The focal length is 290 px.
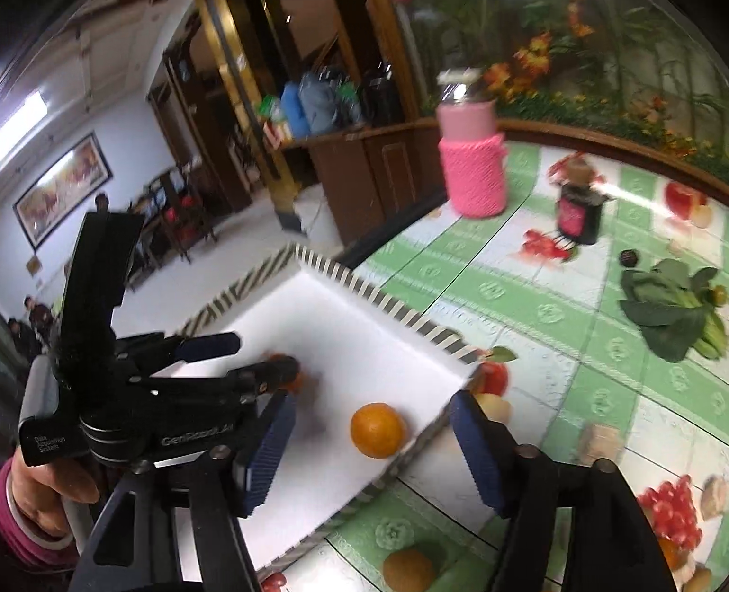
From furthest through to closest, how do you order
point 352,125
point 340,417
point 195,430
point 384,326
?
point 352,125 → point 384,326 → point 340,417 → point 195,430

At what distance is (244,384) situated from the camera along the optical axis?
13.4cm

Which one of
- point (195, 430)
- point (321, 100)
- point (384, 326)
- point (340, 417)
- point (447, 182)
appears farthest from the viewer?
point (321, 100)

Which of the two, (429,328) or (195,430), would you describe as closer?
(195,430)

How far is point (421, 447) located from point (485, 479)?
9.1 centimetres

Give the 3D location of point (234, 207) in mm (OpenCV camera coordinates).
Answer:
(-1619, -1124, 3288)

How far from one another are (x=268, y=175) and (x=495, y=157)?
2.094m

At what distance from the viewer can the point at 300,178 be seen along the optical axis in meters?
1.887

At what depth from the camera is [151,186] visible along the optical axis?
2145 millimetres

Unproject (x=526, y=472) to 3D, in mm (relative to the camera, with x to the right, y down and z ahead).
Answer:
(45, 48, 60)

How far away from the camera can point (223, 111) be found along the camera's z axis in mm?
3166

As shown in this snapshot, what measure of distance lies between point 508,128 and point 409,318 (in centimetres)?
103.5

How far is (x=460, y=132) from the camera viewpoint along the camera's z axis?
10.84 inches

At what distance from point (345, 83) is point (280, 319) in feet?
4.896

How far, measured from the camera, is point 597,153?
645mm

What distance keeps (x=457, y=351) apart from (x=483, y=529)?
4.37 inches

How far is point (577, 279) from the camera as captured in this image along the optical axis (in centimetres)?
22.3

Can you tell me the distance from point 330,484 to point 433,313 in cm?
15.8

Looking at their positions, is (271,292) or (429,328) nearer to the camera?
(429,328)

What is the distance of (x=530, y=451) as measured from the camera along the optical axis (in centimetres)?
6.8

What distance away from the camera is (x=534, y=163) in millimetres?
370

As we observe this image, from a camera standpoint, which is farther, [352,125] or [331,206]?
[331,206]

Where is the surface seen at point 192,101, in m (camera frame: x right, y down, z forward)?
(-1.947, -2.245, 2.327)
